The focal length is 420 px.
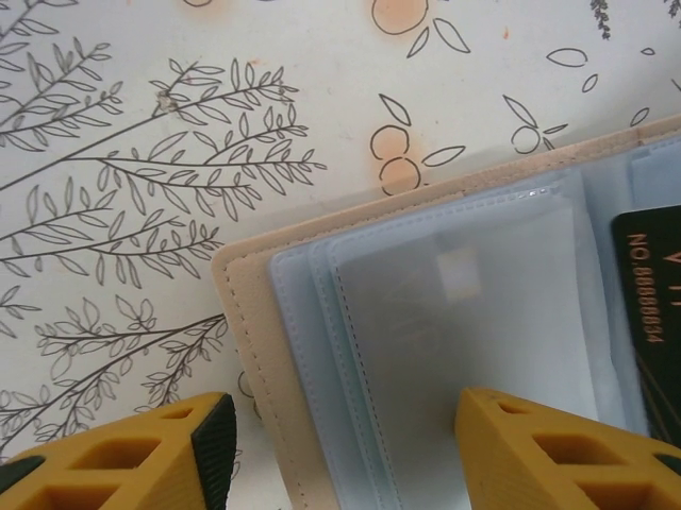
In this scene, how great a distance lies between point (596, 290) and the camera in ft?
0.327

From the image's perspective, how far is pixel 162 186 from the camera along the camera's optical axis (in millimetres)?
92

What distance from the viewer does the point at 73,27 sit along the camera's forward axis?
3.36 inches

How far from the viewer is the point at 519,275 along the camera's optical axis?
0.097 m

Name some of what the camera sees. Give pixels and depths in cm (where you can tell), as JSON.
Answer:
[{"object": "black card", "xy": [650, 319]}, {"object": "flowered cloth", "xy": [128, 128], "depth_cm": 8.9}, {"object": "clear pocket", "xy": [469, 308]}]

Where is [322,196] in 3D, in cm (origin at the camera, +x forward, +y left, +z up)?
(9.6, 0.3, 1.3)

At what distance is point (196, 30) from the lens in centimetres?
8.8

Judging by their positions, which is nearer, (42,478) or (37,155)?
(42,478)

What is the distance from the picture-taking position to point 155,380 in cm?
9.8

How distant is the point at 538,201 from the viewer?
0.095 metres

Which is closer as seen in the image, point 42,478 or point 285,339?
point 42,478

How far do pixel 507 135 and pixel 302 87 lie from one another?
1.92 inches

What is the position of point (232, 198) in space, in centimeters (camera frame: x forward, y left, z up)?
(9.4, 2.3, 1.3)

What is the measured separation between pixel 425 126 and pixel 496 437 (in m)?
0.066

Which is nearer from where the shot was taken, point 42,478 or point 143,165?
point 42,478

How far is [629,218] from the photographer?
0.298ft

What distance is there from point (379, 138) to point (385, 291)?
0.035 meters

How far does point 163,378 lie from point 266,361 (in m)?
0.024
